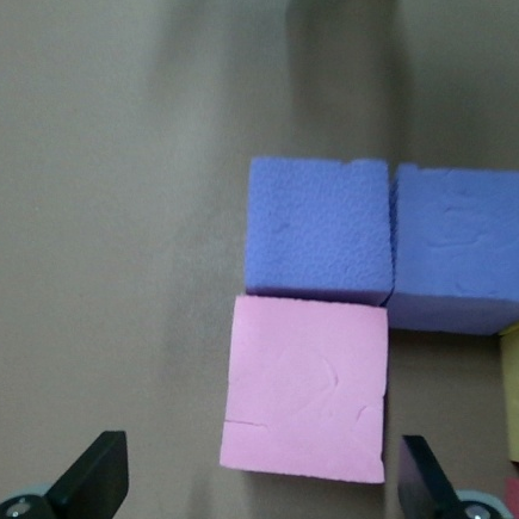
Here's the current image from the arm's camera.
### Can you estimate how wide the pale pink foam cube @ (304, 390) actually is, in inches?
Approximately 2.3 inches.

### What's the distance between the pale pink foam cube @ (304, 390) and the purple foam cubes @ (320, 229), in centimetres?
Somewhere around 6.4 centimetres.

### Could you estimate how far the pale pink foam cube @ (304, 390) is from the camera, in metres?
The pale pink foam cube @ (304, 390) sits about 0.170 metres away.

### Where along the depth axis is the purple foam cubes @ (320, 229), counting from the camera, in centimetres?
Somewhere near 18.8 centimetres.

